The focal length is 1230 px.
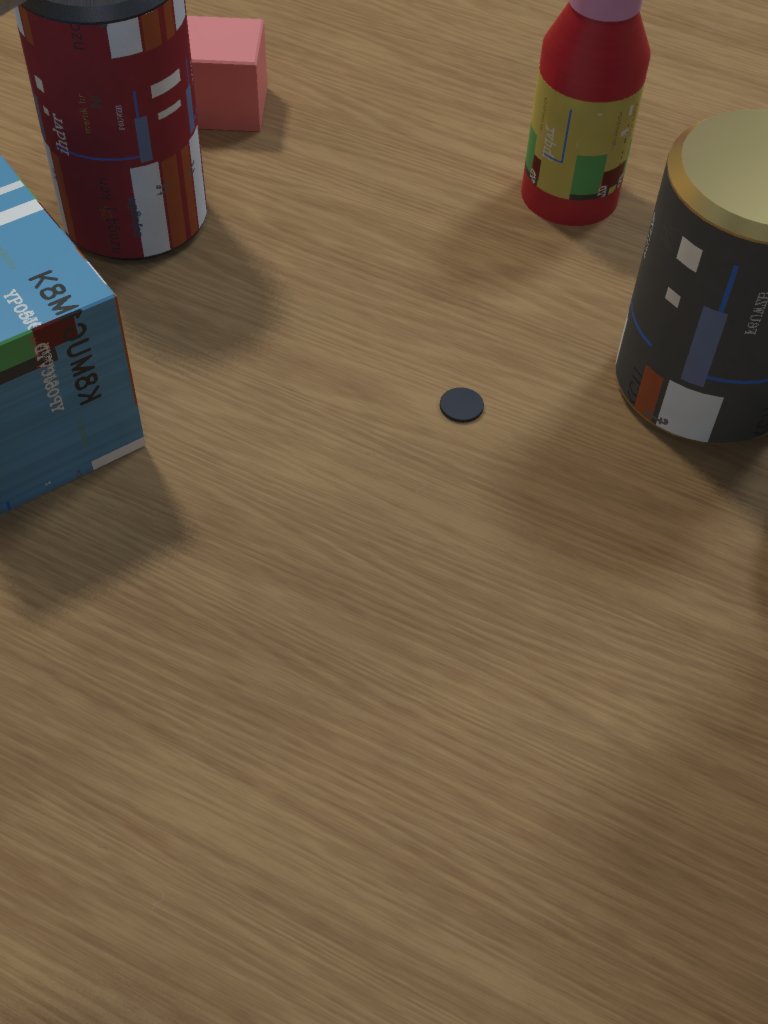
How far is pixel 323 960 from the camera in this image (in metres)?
0.366

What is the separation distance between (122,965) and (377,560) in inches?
6.53

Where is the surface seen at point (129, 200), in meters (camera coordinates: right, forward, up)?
(-0.108, 0.519, 0.132)

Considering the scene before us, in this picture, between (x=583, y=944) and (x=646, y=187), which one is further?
(x=646, y=187)

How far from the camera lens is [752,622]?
1.453 feet

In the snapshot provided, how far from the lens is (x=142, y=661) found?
16.76 inches

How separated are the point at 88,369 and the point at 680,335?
0.216m

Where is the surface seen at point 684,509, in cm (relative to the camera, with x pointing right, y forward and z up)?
(11.6, 47.3, 0.1)

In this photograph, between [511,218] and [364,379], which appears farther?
[511,218]

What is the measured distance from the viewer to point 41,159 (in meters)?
0.592

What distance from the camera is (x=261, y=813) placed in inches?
15.49

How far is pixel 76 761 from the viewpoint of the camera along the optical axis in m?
0.402

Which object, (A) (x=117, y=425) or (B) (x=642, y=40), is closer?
(A) (x=117, y=425)

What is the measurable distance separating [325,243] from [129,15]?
139mm

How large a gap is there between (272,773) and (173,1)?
292mm

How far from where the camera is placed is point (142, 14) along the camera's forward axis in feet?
1.507

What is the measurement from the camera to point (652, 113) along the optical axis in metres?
0.629
